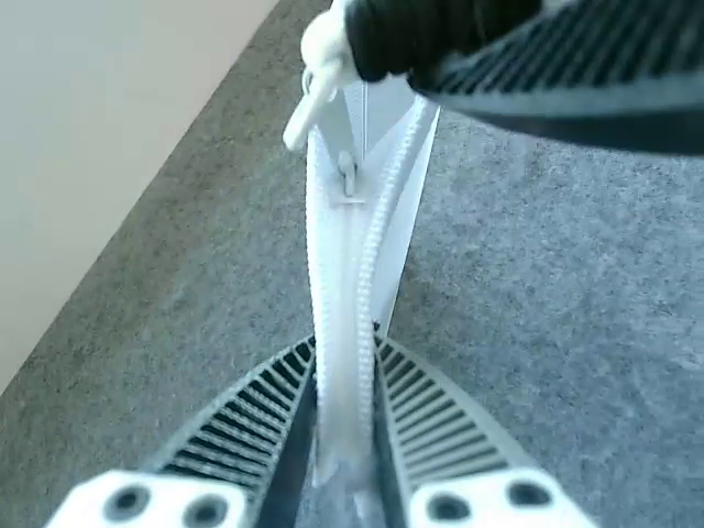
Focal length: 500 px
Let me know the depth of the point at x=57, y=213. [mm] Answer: About 432mm.
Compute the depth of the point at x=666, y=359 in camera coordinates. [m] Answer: About 0.236m.
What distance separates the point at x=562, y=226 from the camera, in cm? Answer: About 28.4cm.
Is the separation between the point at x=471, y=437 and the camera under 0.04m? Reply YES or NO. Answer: NO.
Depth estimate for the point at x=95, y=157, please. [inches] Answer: About 17.1in.
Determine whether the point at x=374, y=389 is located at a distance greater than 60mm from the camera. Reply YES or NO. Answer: YES.
